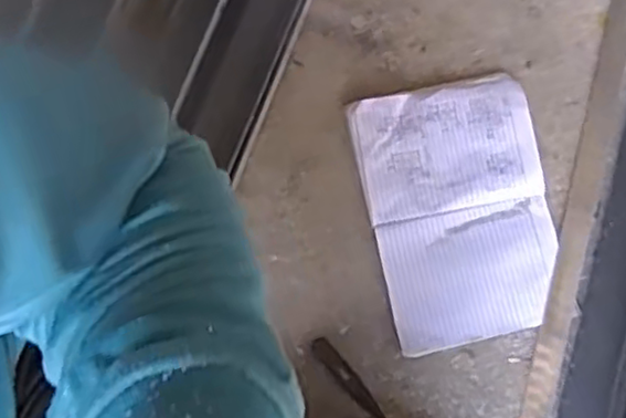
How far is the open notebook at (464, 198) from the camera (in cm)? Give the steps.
Edges: (432, 87), (489, 341)
Physical size ≈ 29.2 cm
Size in the image = √((489 - 432)² + (341 - 87)²) = 260 px
Focal length ≈ 730 px
Distance = focal length · physical size / size in the image = 730 · 29.2 / 260 = 82.0 cm
